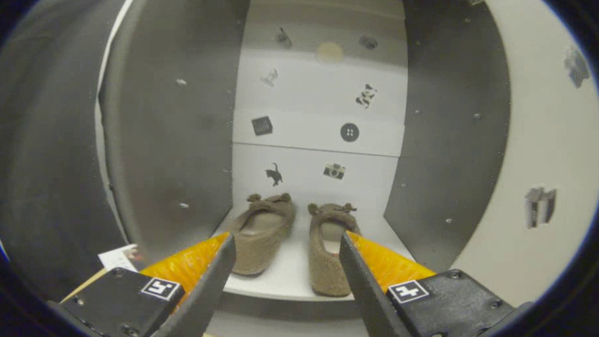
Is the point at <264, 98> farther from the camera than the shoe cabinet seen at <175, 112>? yes
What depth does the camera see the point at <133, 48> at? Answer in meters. ~0.100m
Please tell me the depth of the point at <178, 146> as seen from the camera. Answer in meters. ~0.213m
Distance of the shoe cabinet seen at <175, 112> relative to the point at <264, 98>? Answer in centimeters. ~22.4cm
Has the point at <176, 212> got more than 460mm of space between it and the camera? no
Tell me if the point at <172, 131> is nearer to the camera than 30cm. yes
